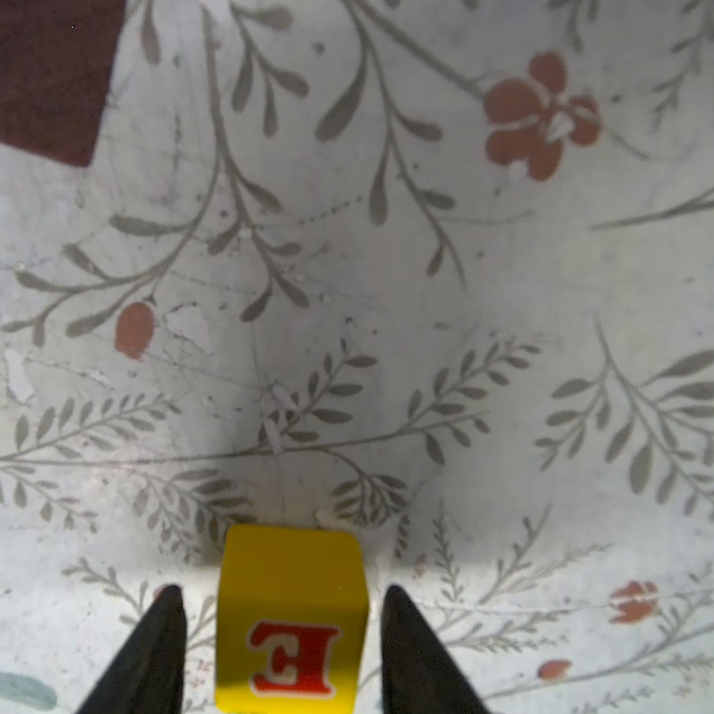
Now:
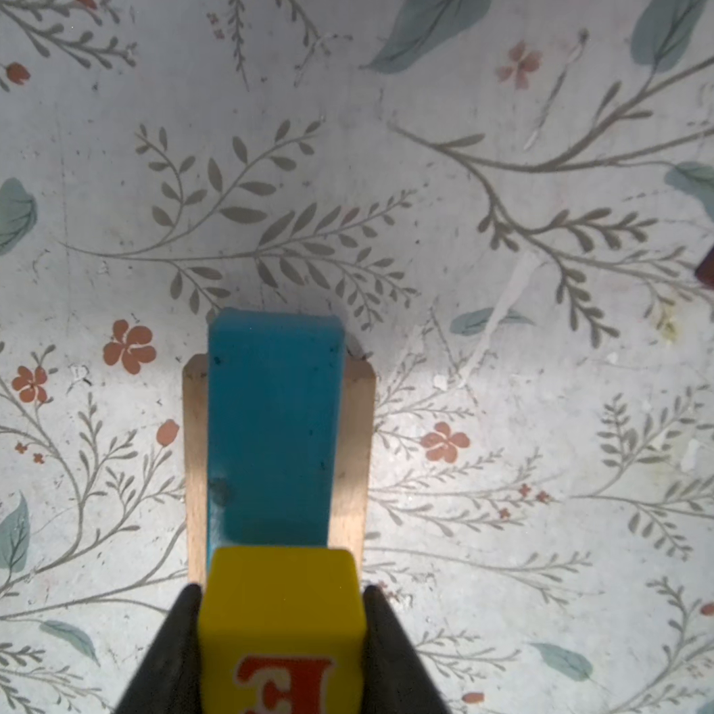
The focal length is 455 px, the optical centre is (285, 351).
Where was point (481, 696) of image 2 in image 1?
out of view
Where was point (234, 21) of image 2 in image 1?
out of view
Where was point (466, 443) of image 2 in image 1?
out of view
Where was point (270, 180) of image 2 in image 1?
out of view
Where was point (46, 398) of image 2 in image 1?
out of view
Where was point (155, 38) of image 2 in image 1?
out of view
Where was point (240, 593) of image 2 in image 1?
moved
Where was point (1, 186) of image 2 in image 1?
out of view
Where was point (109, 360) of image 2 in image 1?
out of view
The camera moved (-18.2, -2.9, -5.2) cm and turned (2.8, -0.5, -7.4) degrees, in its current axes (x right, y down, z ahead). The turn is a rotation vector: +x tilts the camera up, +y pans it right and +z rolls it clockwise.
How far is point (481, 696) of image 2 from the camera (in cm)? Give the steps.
Match in image 1: out of view, so can't triangulate
Depth ≈ 17.2 cm
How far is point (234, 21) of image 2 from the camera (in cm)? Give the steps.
Match in image 1: out of view, so can't triangulate
Depth ≈ 12.0 cm
